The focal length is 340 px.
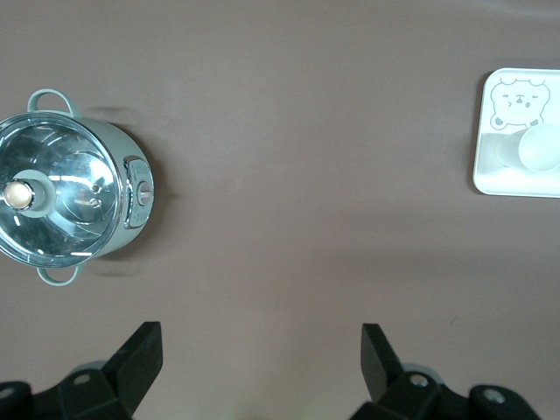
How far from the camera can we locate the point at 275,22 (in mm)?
601

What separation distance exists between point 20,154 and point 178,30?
1.113 ft

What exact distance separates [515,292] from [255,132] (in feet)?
1.921

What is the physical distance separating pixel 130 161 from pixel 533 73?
0.707m

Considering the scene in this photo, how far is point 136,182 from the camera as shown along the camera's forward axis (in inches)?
21.47

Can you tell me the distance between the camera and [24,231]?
0.544 meters

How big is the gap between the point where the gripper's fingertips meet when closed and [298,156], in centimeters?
49.8

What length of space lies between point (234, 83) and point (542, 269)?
679 mm

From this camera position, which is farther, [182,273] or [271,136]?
[182,273]

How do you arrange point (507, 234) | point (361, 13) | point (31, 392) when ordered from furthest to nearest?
point (507, 234) > point (361, 13) > point (31, 392)

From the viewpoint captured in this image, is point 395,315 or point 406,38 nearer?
point 406,38

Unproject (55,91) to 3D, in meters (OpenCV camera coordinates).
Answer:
(-0.345, -0.186, 0.510)

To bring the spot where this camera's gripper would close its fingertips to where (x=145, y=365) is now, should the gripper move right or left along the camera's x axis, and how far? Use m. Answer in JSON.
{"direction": "left", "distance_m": 0.045}

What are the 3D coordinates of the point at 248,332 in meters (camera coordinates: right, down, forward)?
(-0.070, 0.240, 0.681)

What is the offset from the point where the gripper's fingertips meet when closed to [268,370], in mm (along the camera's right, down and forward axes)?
(-20, 258, 526)

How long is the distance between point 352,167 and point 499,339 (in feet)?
1.477

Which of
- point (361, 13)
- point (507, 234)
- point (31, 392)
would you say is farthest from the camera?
point (507, 234)

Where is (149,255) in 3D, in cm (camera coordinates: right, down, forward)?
(-26.4, 8.3, 66.8)

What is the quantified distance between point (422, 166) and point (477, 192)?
11.5 centimetres

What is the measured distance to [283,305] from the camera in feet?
2.201

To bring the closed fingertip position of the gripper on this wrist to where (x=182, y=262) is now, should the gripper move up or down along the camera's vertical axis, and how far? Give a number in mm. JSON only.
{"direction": "down", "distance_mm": 33}

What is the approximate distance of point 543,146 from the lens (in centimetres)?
53.7

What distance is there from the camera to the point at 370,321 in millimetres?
668

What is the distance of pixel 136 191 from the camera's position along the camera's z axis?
0.543 meters

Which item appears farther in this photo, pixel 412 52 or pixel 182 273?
pixel 182 273

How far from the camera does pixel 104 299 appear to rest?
0.684 m

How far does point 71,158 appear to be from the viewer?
0.583m
